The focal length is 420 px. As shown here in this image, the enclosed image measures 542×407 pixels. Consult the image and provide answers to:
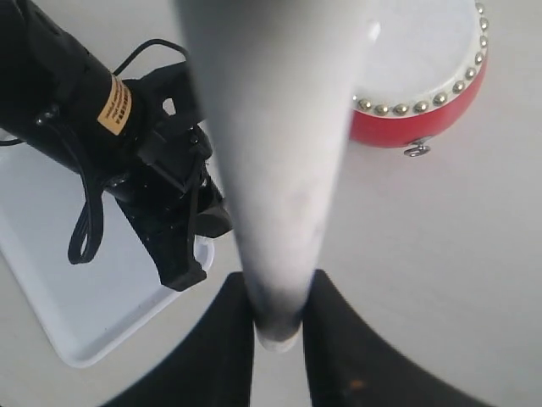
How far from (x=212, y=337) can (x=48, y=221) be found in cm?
43.4

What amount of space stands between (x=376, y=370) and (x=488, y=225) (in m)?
0.338

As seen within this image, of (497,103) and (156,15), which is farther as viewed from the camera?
(156,15)

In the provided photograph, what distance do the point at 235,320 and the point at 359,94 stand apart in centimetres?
24.2

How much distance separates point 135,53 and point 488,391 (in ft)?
1.528

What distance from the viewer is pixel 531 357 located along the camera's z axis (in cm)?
33.9

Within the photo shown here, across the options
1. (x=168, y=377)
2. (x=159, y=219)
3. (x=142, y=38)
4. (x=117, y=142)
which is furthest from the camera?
(x=142, y=38)

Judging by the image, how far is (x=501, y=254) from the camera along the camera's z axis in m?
0.356

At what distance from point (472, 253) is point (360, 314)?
110mm

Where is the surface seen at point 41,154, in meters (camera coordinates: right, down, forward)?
(-0.253, -0.036, 0.468)

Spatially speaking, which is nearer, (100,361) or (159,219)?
(159,219)

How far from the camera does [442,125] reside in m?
0.320

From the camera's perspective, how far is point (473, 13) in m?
0.290

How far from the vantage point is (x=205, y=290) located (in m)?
0.405

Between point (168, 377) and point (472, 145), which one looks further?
point (472, 145)

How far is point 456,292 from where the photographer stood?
1.177 ft

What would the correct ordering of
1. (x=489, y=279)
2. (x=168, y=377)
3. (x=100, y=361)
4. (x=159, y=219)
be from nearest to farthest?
(x=168, y=377) → (x=159, y=219) → (x=489, y=279) → (x=100, y=361)

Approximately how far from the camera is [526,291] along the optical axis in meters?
0.348

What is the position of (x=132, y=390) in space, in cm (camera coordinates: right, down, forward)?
(-2.2, 3.2, 6.6)

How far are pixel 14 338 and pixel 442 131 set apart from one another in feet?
1.522

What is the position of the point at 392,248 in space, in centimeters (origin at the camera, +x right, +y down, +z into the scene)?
(11.0, 5.5, 37.6)

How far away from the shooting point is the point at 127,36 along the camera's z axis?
1.546 ft

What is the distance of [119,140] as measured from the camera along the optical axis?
0.799 ft
